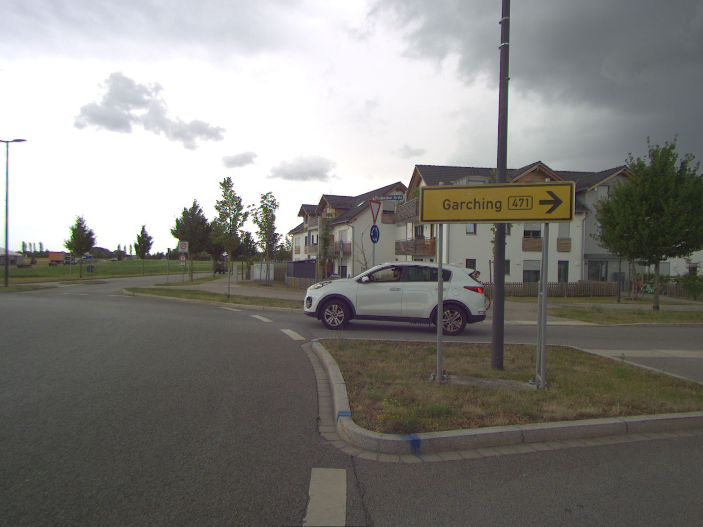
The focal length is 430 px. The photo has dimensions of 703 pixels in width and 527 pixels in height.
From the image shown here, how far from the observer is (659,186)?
18.2 m

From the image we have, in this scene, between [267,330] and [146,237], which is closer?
[267,330]

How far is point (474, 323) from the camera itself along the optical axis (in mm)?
11586

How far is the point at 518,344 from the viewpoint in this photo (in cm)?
809

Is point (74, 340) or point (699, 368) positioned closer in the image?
point (699, 368)

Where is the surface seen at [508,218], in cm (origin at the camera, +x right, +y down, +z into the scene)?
(188, -52, 530)

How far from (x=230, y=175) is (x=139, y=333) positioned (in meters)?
12.9

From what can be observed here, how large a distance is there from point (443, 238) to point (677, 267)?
1956 centimetres

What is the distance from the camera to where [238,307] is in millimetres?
13623

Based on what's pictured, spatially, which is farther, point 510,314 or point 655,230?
point 655,230

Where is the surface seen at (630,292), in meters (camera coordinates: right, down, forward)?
(18.45, 1.86, 29.65)

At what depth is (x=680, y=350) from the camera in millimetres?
8251

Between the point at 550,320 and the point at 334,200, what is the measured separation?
36888 millimetres

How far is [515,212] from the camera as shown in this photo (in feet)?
17.2

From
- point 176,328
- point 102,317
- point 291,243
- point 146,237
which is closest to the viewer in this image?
point 176,328

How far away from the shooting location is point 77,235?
40.6 meters

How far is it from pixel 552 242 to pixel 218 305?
28.1 m

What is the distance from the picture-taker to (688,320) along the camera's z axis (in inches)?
536

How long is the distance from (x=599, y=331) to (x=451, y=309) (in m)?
4.03

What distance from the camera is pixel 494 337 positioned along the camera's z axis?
941cm

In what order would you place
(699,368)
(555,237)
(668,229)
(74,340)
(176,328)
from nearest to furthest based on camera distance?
(699,368), (74,340), (176,328), (668,229), (555,237)

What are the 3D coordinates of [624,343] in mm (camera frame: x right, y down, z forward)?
(5519, 1553, 9037)

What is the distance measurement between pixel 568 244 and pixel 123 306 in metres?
31.9
